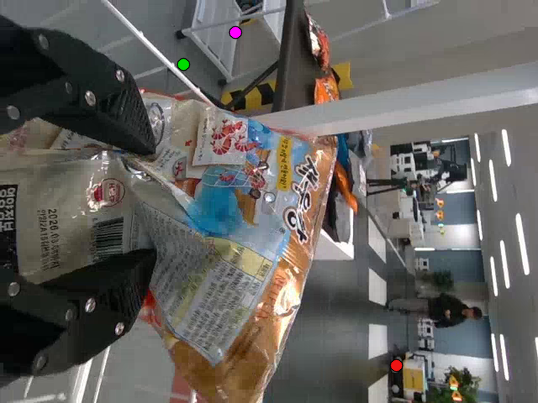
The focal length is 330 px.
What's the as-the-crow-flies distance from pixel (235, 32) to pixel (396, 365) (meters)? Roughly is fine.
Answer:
5.9 m
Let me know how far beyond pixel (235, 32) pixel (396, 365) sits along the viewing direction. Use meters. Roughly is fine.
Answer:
3.6 m
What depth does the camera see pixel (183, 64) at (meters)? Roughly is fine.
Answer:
1.7 m
